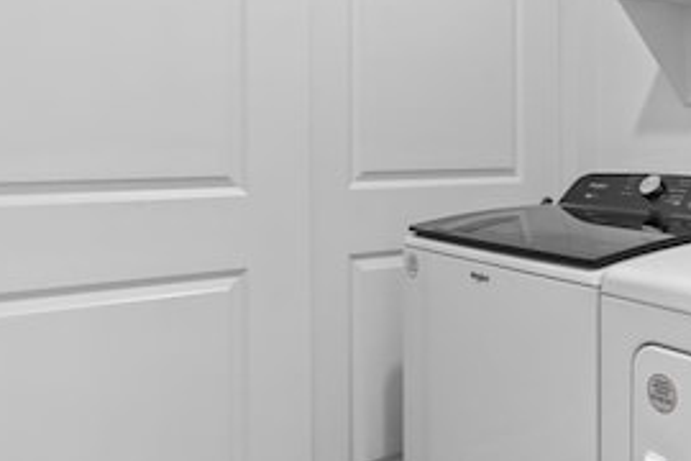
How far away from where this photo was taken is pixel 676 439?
108cm

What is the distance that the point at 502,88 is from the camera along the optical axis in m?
2.13

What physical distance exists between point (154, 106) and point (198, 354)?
1.89 ft

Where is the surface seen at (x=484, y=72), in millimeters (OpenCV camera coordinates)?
(418, -470, 2097)

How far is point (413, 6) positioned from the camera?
6.48 ft

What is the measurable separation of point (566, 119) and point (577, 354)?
1164 millimetres

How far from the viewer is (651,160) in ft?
6.67

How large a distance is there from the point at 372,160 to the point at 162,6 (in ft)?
2.10

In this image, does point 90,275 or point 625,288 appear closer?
point 625,288

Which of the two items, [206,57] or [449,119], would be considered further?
[449,119]

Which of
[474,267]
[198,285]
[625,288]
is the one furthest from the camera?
[198,285]

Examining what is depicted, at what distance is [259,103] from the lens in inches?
70.9

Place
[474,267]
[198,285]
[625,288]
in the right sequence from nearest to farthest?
[625,288] → [474,267] → [198,285]

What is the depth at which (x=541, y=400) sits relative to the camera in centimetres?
135

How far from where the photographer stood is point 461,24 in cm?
205

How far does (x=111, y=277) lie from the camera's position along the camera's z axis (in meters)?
1.72

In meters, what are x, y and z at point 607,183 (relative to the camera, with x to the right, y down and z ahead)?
(0.72, -0.13, 1.91)

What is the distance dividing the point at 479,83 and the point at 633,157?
530mm

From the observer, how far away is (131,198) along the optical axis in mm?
1723

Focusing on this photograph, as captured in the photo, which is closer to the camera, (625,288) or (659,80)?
(625,288)

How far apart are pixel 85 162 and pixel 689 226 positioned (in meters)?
1.30

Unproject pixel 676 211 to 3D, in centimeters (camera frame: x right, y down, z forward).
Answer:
(80, -4, 165)

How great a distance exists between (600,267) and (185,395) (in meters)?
1.04
